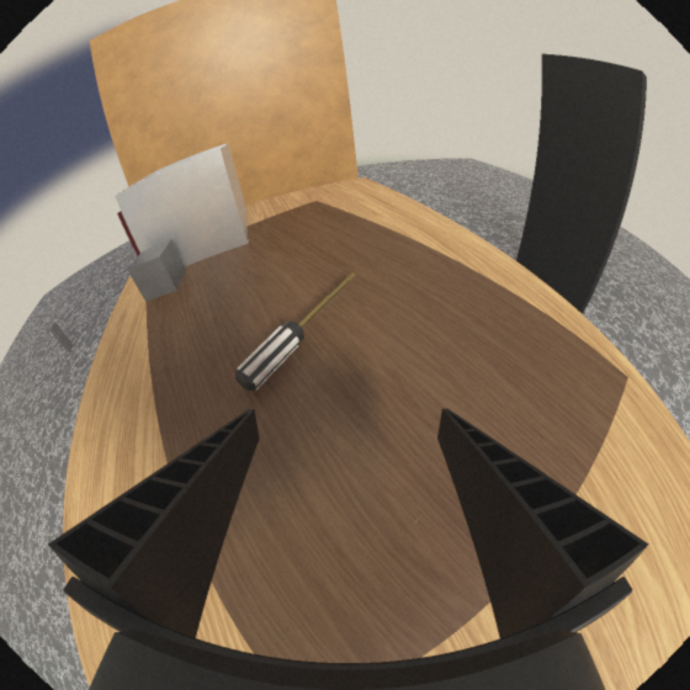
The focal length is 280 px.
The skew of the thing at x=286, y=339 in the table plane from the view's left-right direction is 56 degrees.
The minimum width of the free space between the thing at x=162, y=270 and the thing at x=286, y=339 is 19.5 centimeters.
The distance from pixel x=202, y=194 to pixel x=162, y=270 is 11.2 centimeters.
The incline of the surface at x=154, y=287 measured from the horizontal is 90 degrees.
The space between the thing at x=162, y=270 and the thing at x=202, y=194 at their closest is 1.0 centimeters.
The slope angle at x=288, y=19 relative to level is 90 degrees.
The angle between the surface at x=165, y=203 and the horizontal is 90 degrees.
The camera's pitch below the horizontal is 47 degrees.
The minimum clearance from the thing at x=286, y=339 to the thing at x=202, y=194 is 19.6 centimeters.
